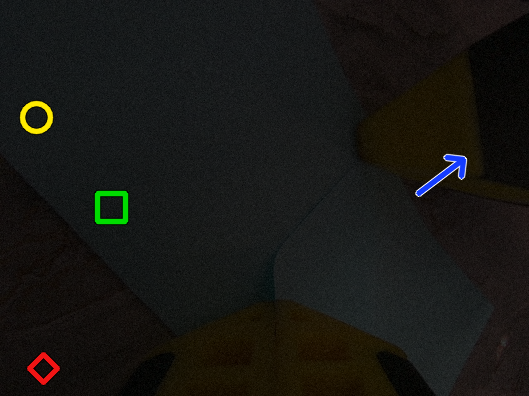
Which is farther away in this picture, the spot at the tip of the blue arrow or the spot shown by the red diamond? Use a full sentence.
The spot at the tip of the blue arrow is further.
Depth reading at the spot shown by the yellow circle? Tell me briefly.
Its depth is about 6.8 centimetres.
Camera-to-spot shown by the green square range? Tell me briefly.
Maybe 7.5 centimetres.
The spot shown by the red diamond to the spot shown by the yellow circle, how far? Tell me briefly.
About 5.2 centimetres, straight-line.
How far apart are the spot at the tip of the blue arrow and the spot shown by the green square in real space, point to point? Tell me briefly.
It comes to 9.2 centimetres.
